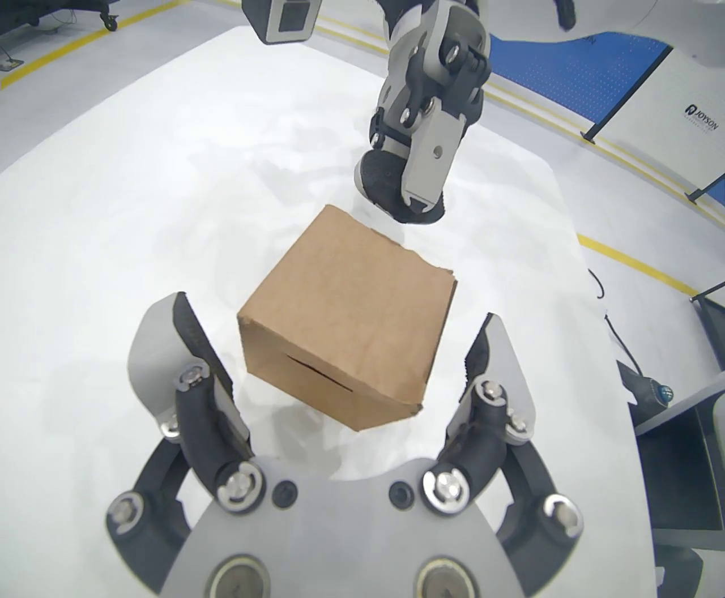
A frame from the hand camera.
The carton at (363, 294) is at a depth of 12 cm.
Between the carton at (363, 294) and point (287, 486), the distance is 8 cm.
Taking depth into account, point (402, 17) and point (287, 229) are 16 cm apart.
